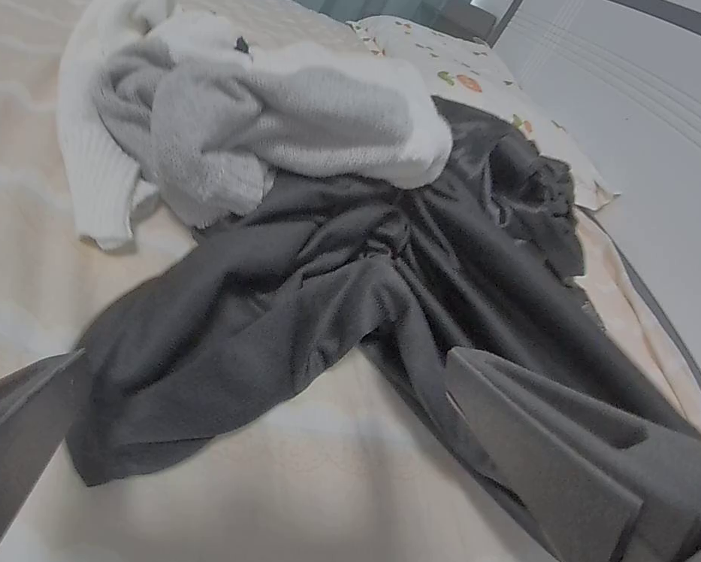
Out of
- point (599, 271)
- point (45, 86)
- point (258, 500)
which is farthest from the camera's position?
point (599, 271)

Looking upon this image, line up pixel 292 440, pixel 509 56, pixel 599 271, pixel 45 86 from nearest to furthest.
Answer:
1. pixel 292 440
2. pixel 45 86
3. pixel 599 271
4. pixel 509 56

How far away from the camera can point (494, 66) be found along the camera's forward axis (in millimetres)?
894

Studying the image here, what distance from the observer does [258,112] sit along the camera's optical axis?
0.619 feet

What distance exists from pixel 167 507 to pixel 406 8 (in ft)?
5.356

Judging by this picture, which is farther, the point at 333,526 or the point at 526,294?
the point at 526,294

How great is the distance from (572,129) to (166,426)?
905mm

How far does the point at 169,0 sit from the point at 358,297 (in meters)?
0.293

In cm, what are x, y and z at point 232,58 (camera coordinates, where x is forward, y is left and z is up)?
(24.8, 8.5, 16.3)

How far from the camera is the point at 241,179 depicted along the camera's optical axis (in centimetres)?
19.0

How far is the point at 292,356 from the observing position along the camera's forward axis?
18.9 cm

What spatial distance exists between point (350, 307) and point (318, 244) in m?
0.038

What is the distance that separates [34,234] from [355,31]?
1010 millimetres

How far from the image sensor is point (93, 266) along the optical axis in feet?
0.534

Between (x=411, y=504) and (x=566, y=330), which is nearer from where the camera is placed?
(x=411, y=504)

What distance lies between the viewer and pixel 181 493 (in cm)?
13.5

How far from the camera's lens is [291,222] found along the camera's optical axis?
0.205m

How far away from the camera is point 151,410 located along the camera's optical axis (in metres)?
0.129

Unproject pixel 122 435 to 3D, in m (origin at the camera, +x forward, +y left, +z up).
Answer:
(0.120, 0.074, -0.057)

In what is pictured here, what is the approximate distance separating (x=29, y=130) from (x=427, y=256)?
26.4 cm

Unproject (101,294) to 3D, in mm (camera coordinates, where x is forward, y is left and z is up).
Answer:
(159, 112, -12)

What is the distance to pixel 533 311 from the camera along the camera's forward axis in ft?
0.716

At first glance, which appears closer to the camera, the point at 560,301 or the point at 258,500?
the point at 258,500
